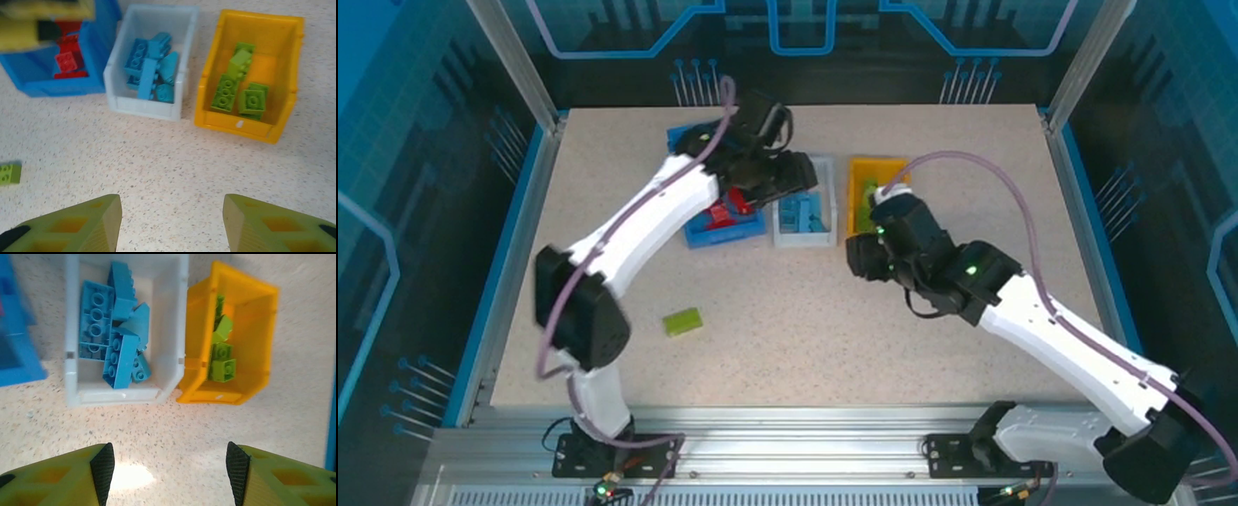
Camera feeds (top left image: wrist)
The depth of the blue bin at (50,87) is 34.2 centimeters.
The point at (189,118) sits 34.5 centimeters from the camera.
Along the camera's viewing axis, the point at (256,99) is 29.9 centimeters out.
The camera depth at the point at (157,23) is 35.8 centimeters.
In camera coordinates, the point at (227,173) has a depth of 30.6 centimeters.
The blue bin at (50,87) and the point at (227,173) are 32.0 centimeters apart.
